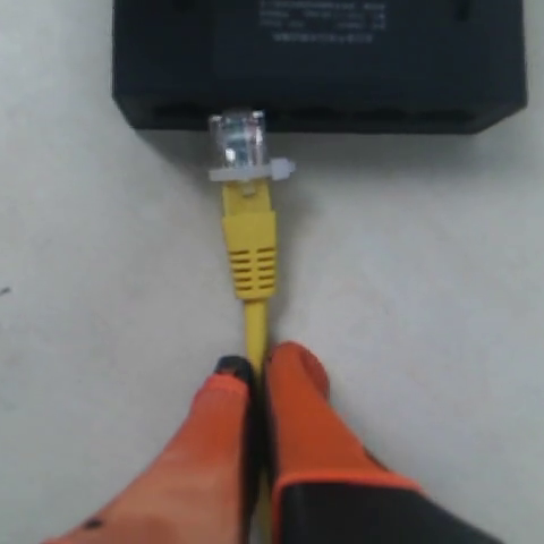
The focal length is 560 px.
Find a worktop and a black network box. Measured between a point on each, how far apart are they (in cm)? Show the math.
Worktop: at (17, 283), depth ~ 12.6 cm
Black network box: at (345, 67), depth ~ 10.9 cm
Difference across the image ~ 8.3 cm
Depth difference = 12.6 - 10.9 = 1.7 cm
Total distance = sqrt(difference across the image**2 + depth difference**2) = sqrt(8.3**2 + 1.7**2) = 8.5 cm
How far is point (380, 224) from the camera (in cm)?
13.1
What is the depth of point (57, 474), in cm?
12.5
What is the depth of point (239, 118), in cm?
11.2
